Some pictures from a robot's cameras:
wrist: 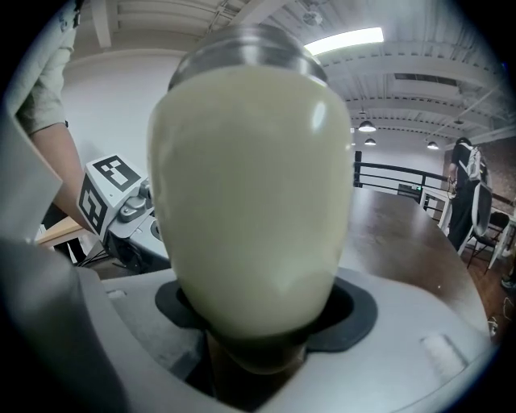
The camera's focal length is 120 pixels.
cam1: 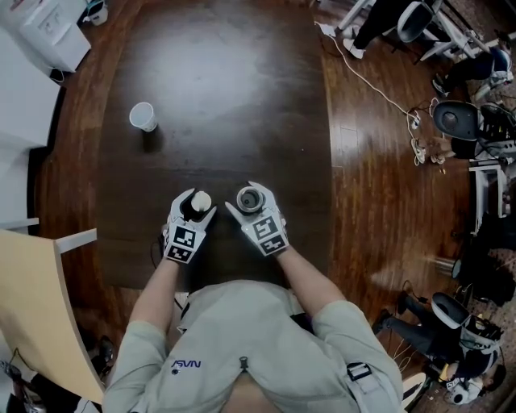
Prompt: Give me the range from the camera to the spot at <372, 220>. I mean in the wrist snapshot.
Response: Around 0.272 m.

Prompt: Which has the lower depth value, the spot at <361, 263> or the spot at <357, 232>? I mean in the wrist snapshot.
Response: The spot at <361, 263>.

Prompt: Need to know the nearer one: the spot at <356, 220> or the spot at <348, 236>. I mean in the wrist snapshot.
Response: The spot at <348, 236>.

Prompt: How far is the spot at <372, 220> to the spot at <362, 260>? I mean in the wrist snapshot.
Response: Around 0.195 m.

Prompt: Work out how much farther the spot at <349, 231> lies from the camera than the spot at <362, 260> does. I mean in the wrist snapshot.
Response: Around 0.084 m.

